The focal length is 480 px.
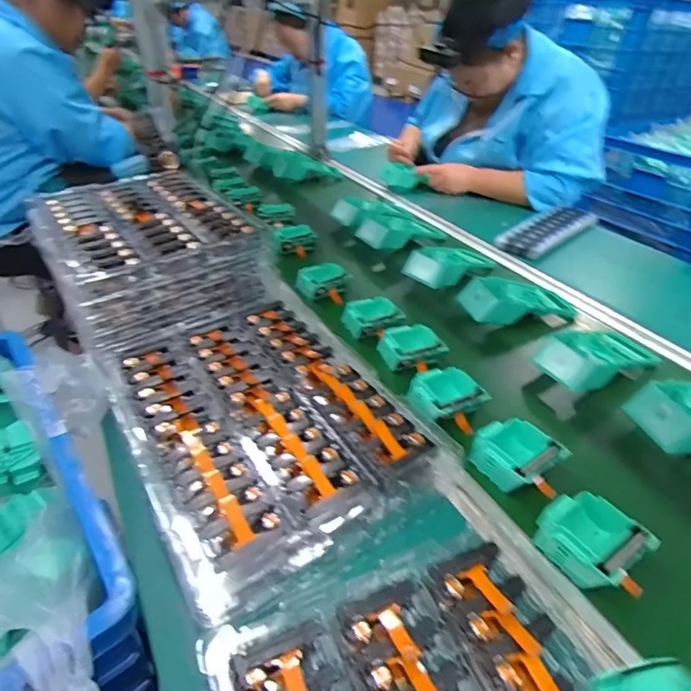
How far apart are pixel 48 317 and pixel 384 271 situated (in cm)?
140.1

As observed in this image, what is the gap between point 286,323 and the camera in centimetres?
66.6

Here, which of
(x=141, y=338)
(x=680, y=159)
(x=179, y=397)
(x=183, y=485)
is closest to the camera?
(x=183, y=485)

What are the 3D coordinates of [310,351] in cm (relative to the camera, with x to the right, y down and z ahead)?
(-4.4, 0.7, 61.1)

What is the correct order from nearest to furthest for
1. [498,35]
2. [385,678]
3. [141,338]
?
[385,678] < [141,338] < [498,35]

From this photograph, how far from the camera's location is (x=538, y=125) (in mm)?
1147

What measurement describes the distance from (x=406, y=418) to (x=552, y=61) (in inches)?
43.25

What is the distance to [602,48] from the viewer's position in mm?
1813

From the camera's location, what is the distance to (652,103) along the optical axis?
6.259ft

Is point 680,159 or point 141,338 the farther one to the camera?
point 680,159

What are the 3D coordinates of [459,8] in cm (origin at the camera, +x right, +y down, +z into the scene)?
(25.5, -75.2, 108.0)

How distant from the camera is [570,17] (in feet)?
6.213

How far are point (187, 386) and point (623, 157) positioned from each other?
185.4 cm

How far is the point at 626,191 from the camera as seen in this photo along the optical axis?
69.39 inches

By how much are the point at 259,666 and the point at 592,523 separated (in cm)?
32.8

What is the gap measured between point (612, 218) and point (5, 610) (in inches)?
78.07

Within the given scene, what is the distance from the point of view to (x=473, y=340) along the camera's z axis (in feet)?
2.531

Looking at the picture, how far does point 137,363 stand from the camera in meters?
0.597

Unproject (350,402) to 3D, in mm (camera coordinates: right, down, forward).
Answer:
(5, 62, 522)

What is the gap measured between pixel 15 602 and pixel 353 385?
1.158 ft

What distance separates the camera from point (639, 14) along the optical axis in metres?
1.721

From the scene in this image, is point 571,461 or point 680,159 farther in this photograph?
point 680,159

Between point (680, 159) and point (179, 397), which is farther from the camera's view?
point (680, 159)
